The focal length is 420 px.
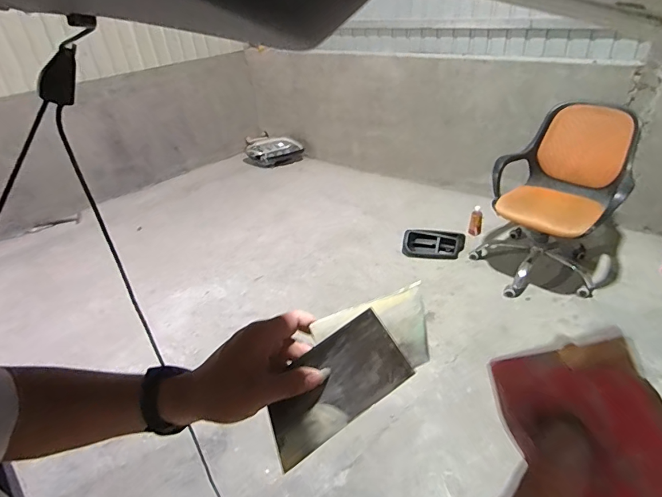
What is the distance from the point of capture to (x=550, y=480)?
0.172 metres

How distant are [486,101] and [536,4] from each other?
8.716ft

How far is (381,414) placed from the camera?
5.255 ft

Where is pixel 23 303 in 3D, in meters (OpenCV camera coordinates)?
(-1.529, 0.272, 2.078)

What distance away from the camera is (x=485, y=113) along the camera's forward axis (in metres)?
2.643

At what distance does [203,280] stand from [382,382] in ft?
6.726

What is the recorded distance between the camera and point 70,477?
4.788ft

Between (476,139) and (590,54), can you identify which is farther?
(476,139)

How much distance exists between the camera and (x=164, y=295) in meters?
2.222

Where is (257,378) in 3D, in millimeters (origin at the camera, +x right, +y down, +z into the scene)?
(-63, 113, 362)

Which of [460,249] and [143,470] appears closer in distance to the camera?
[143,470]

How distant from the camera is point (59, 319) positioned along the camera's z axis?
198.4 cm

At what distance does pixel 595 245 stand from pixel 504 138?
0.841 meters

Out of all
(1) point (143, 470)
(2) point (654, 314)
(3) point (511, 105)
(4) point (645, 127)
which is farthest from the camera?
(3) point (511, 105)

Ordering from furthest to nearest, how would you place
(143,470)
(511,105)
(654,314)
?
1. (511,105)
2. (654,314)
3. (143,470)

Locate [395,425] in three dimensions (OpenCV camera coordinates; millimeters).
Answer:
(241, 664, 1565)

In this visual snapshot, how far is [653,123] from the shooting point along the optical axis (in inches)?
86.31

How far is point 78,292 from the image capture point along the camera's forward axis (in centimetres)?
210.2

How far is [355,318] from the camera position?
15.67 inches

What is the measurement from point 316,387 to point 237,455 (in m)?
1.345

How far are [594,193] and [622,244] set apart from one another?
0.434 meters

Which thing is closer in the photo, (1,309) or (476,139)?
(1,309)

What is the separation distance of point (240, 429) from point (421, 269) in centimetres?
123.4
